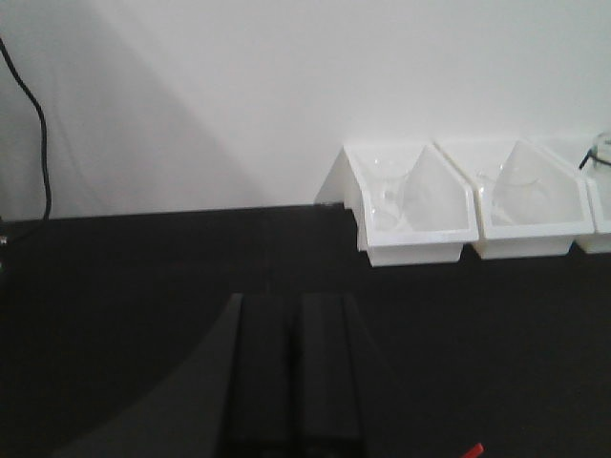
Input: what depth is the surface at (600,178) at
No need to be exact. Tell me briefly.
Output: The distance between the lens and the surface at (600,178) is 69 cm.
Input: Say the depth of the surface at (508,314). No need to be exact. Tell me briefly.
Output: The surface at (508,314) has a depth from the camera of 58 cm.
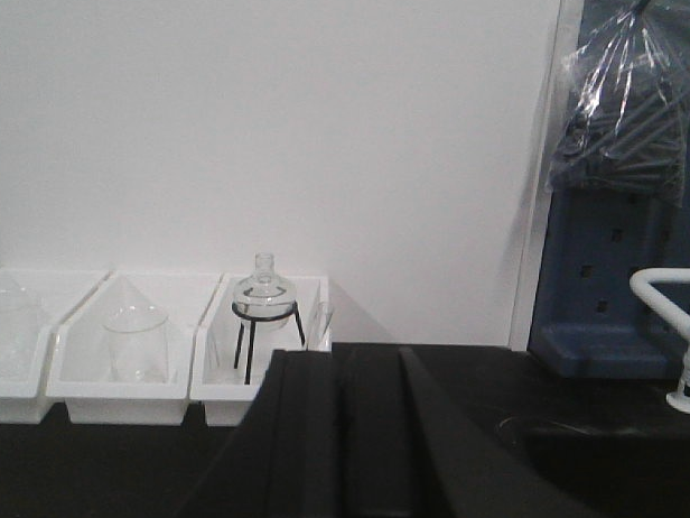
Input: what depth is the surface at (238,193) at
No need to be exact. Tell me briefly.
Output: The distance between the lens and the surface at (238,193) is 77 cm.
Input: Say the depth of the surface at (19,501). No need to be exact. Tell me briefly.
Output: The surface at (19,501) has a depth from the camera of 53 cm.
